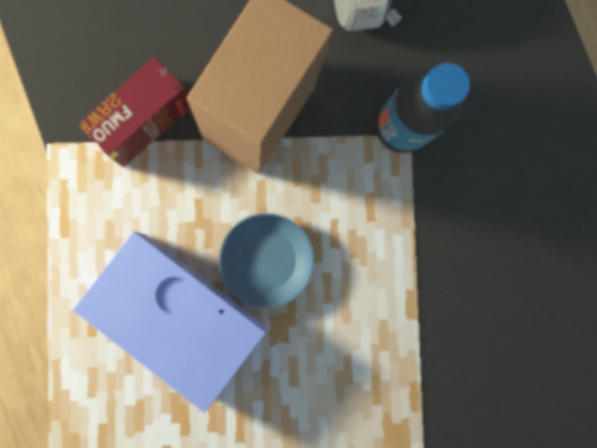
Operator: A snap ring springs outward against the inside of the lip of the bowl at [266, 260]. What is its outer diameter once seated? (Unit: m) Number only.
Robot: 0.080
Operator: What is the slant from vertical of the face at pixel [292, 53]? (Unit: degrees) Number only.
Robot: 90
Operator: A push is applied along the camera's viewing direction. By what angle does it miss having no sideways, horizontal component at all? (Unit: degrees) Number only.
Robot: 6
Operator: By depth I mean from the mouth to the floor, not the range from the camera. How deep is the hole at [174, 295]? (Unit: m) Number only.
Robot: 0.004
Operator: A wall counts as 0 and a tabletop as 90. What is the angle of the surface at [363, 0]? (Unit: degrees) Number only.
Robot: 39
